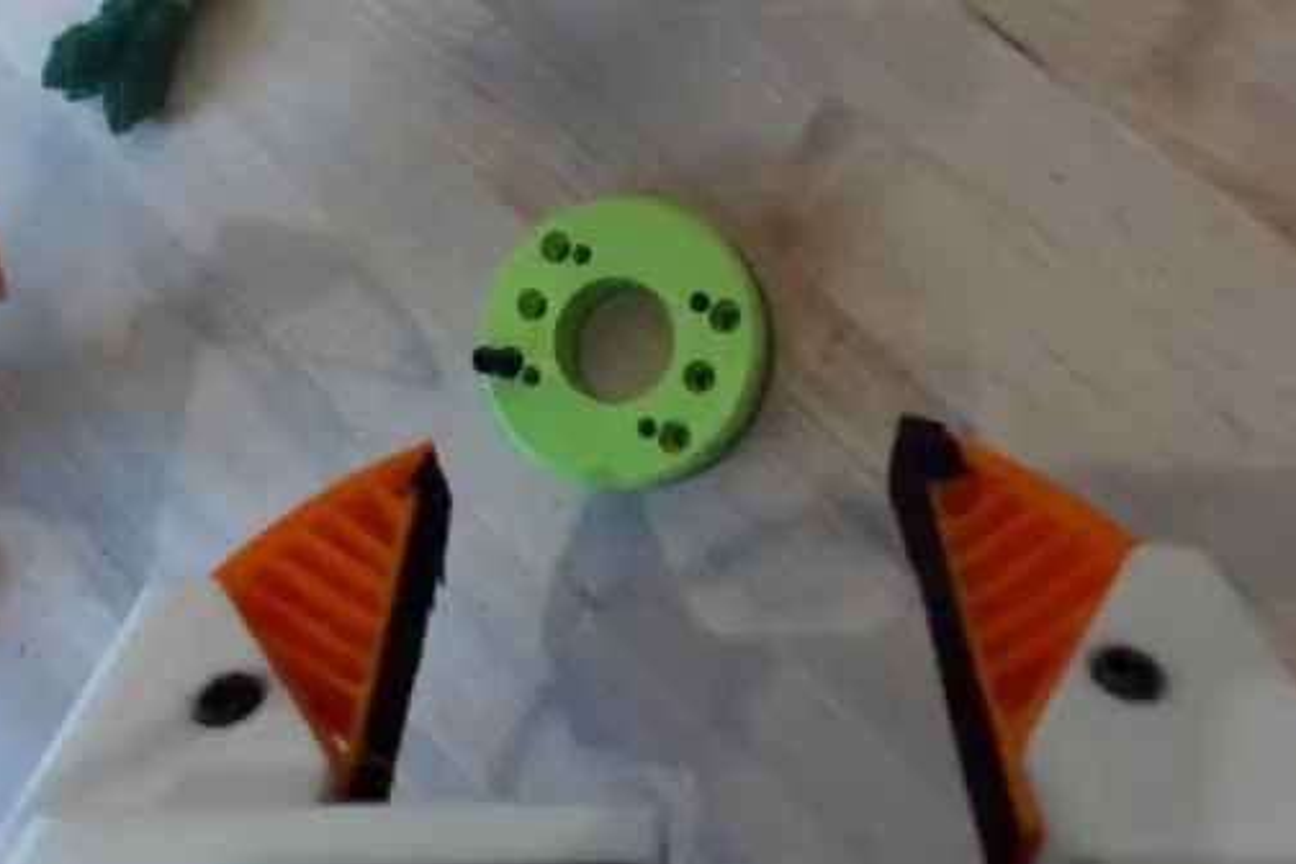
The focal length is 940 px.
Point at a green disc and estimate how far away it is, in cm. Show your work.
Location: (618, 245)
Edge pixels: (491, 400), (758, 286)
Size in the image = √((758 − 491)² + (400 − 286)²) = 290 px
Real size ≈ 9.2 cm
Depth = focal length × real size / size in the image = 940 × 9.2 / 290 = 29.8 cm
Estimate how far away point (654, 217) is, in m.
0.299
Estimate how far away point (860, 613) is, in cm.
29.2
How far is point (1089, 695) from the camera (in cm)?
14.1
